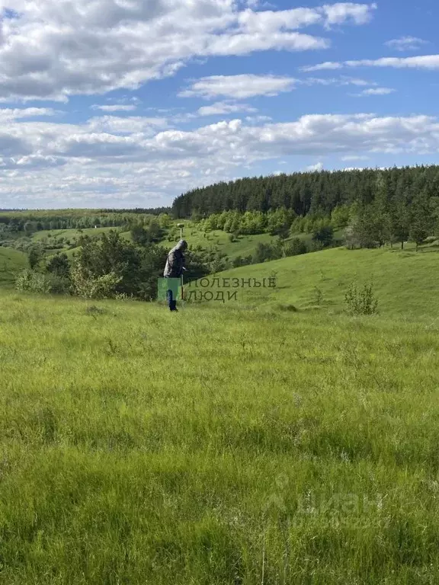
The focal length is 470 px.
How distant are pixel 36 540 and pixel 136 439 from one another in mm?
1807

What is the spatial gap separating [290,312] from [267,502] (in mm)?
17117

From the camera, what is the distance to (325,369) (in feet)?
27.9

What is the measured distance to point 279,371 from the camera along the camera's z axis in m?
8.25

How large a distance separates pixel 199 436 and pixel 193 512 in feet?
5.09

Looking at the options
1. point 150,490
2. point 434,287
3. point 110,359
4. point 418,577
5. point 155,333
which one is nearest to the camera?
point 418,577

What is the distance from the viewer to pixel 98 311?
671 inches

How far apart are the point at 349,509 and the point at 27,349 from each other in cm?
807

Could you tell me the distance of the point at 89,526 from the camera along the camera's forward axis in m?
3.49

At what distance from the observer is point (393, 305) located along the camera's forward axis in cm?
7025

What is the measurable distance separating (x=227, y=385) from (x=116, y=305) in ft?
51.2

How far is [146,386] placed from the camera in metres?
6.99

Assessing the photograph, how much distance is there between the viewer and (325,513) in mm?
3570

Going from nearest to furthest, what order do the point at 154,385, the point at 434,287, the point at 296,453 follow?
the point at 296,453
the point at 154,385
the point at 434,287

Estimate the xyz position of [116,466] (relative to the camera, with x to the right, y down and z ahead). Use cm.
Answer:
(-93, 158, 424)

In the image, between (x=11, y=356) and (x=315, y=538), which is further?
(x=11, y=356)

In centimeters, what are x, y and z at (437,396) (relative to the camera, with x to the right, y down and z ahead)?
(319, 152, 682)

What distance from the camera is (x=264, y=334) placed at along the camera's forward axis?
1236 centimetres

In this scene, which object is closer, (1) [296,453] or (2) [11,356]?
(1) [296,453]

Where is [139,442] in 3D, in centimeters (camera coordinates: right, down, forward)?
(-85, 159, 496)

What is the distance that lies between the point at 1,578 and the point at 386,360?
794cm

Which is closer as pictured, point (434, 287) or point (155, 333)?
point (155, 333)

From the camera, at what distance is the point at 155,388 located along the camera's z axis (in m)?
6.97
